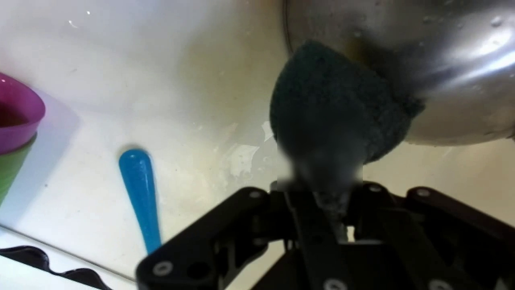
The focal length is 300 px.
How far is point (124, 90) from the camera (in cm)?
20.7
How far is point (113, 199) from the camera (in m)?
0.23
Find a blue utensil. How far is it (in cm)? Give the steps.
Pixel: (141, 193)
Edges: (131, 204), (156, 196)
Span in pixels = sqrt((156 - 131)^2 + (204 - 196)^2) = 26 px
Real span: about 2.0 cm
Distance from the camera = focal length * real span / span in pixels = 300 * 2.0 / 26 = 23.1 cm
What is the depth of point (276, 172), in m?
0.26
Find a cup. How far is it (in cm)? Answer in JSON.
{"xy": [18, 136], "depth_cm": 15.6}
